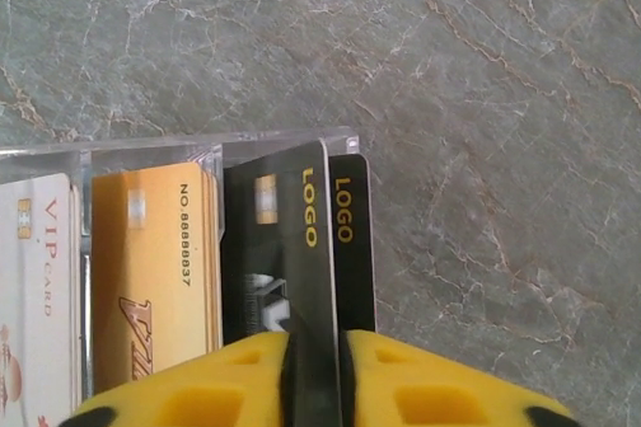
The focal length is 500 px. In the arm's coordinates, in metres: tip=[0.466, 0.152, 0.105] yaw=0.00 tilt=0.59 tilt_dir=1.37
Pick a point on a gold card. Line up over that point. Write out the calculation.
Gold card: at (153, 310)
Where the gripper would land: (319, 353)
Error right in the picture ≈ -0.036 m
Error up in the picture ≈ 0.004 m
Picture right, in the arm's axes = (cos(yaw), sin(yaw)) = (cos(0.00), sin(0.00)) = (1.000, 0.000)
Picture up, in the arm's axes = (-sin(yaw), cos(yaw)) = (0.000, 1.000)
Move = error right × picture right + error up × picture up = -0.036 × (1.000, 0.000) + 0.004 × (0.000, 1.000) = (-0.036, 0.004) m
Target = tip + move = (0.466, 0.152) + (-0.036, 0.004) = (0.430, 0.156) m
Length of the move = √((-0.036)² + 0.004²) = 0.036 m
Lined up before the move (within 0.02 m)? 0.036 ≥ 0.02, so no
